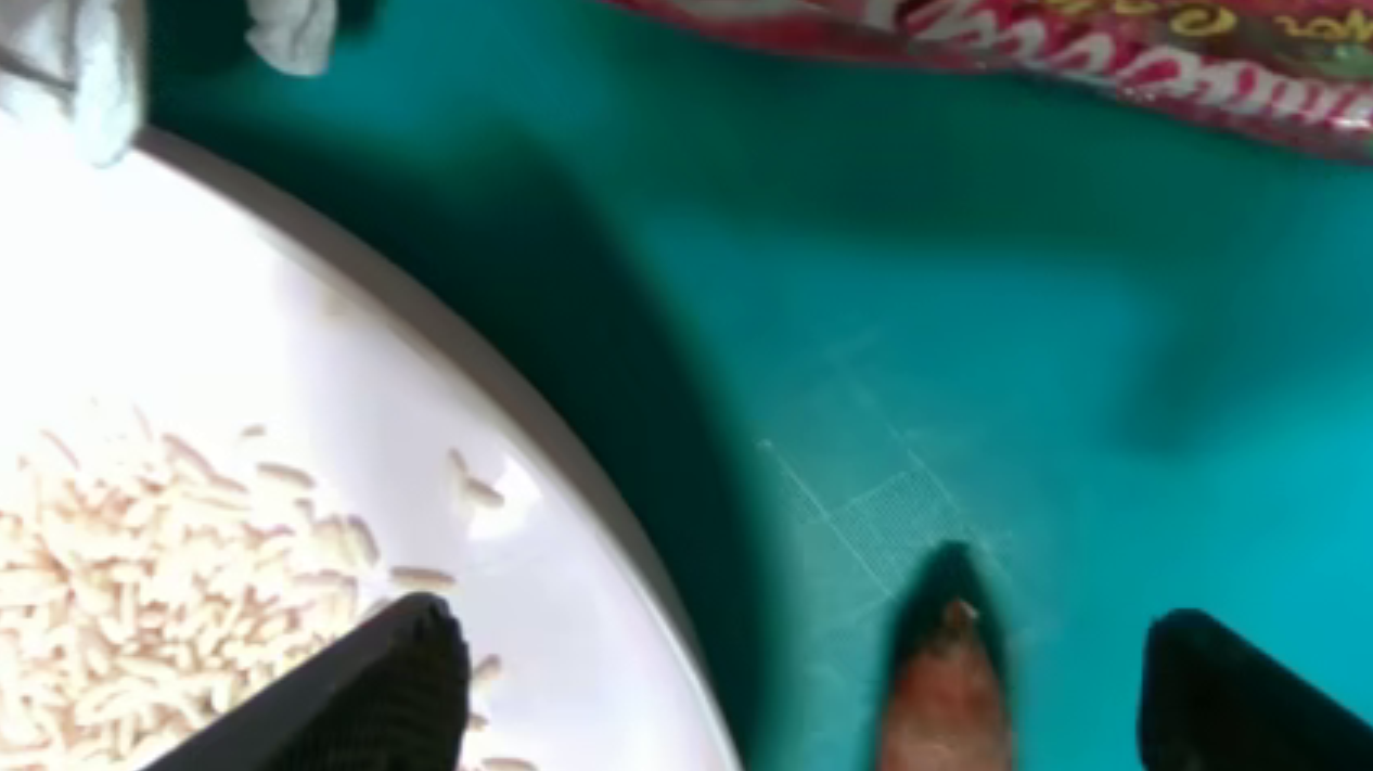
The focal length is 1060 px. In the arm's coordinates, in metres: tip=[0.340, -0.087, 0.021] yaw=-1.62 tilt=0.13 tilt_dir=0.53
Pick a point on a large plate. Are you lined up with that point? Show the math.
Large plate: at (135, 281)
Spot straight below the gripper: (815, 504)
Offset right in the image ≈ -0.071 m
Offset up in the image ≈ 0.026 m
Image right, in the arm's axes = (cos(yaw), sin(yaw)) = (cos(-1.62), sin(-1.62)) = (-0.049, -0.999)
Image up, in the arm's axes = (-sin(yaw), cos(yaw)) = (0.999, -0.049)
Move = offset right × image right + offset up × image up = -0.071 × (-0.049, -0.999) + 0.026 × (0.999, -0.049) = (0.029, 0.070) m
Target = tip + move = (0.340, -0.087) + (0.029, 0.070) = (0.369, -0.017) m
Length of the move = √(0.029² + 0.070²) = 0.076 m
Lined up (within 0.02 m)? 0.076 ≥ 0.02, so no
